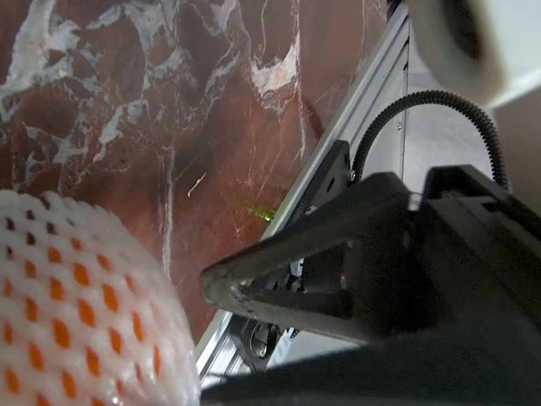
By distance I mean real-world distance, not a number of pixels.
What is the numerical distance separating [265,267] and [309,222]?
0.86 inches

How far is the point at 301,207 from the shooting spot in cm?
31.7

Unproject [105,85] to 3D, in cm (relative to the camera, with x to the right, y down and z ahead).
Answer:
(-6.4, -4.3, 13.7)

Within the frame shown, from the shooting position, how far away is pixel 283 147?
0.930 feet

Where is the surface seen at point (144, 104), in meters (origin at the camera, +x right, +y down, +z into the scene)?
(-0.055, -0.040, 0.158)

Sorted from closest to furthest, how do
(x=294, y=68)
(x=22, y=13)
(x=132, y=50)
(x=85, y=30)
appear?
(x=22, y=13) → (x=85, y=30) → (x=132, y=50) → (x=294, y=68)

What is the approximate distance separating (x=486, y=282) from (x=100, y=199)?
12.7 cm

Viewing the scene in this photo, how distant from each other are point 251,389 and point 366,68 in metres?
0.373

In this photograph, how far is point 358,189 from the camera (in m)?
0.148

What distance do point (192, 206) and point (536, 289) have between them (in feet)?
0.464

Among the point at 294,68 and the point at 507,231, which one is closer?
the point at 507,231

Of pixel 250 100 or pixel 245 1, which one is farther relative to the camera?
pixel 250 100

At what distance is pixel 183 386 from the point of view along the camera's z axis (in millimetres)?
91

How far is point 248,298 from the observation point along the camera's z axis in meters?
0.151

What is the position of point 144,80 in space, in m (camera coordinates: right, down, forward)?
(-0.054, -0.049, 0.155)

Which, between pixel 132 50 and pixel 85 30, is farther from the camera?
pixel 132 50

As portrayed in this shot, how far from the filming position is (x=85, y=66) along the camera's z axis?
128 millimetres

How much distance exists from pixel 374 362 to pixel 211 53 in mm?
154

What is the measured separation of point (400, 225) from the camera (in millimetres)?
143

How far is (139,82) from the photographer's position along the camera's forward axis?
152 mm

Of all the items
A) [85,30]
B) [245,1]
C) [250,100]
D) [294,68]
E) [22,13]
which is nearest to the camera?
[22,13]

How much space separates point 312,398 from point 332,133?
11.48 inches

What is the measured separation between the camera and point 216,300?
5.92 inches
